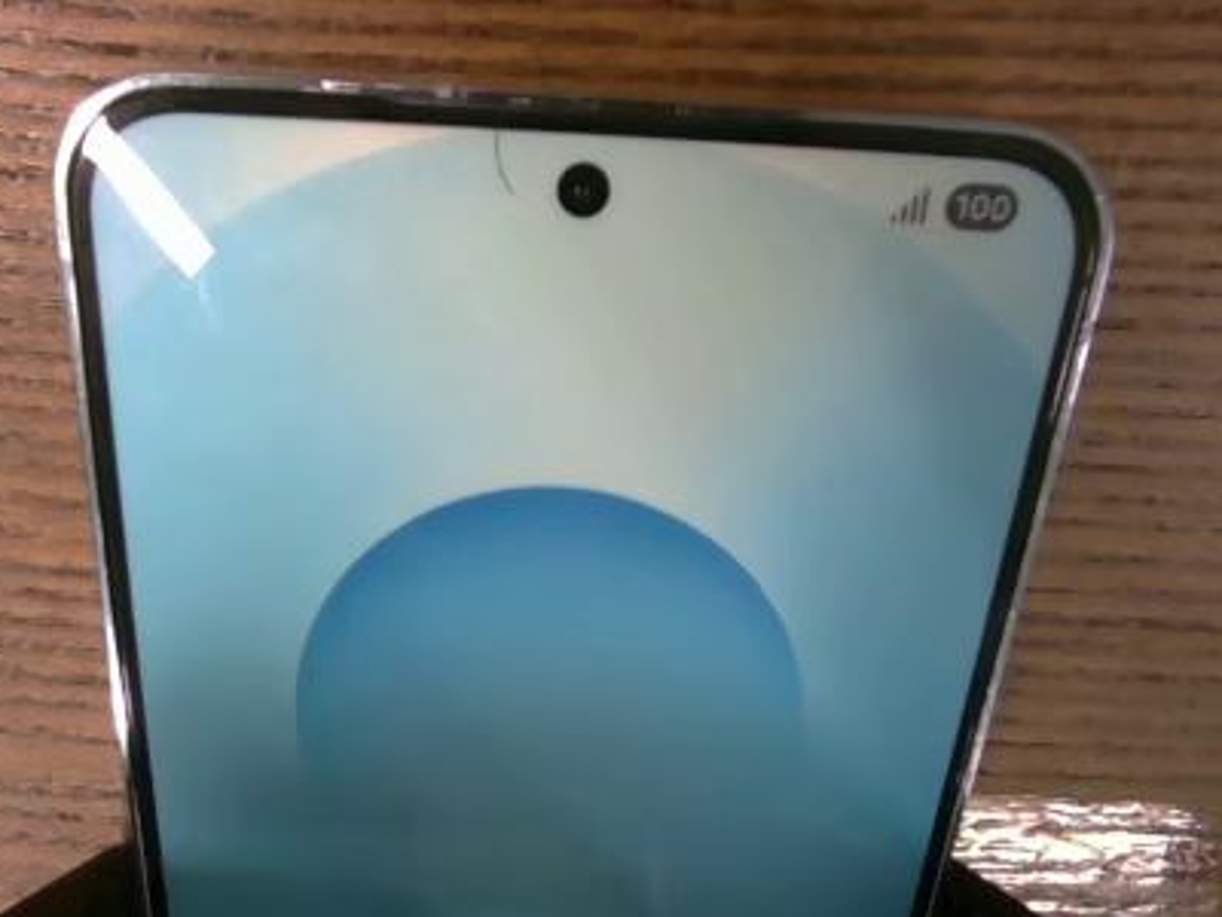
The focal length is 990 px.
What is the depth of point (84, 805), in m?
0.095
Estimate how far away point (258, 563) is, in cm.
7.4
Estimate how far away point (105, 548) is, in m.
0.074
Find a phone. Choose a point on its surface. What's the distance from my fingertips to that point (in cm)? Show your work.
Where the fingertips would meet: pixel (531, 904), depth ≈ 9.5 cm
Phone: pixel (578, 380), depth ≈ 6.9 cm
Forward = object depth - fingertip depth = 6.9 - 9.5 = -2.6 cm
Right of the fingertips ≈ 0.4 cm
Down from the fingertips ≈ -4.6 cm
Straight-line distance = √(forward² + right² + down²) = √((-2.6)² + 0.4² + (-4.6)²) = 5.3 cm
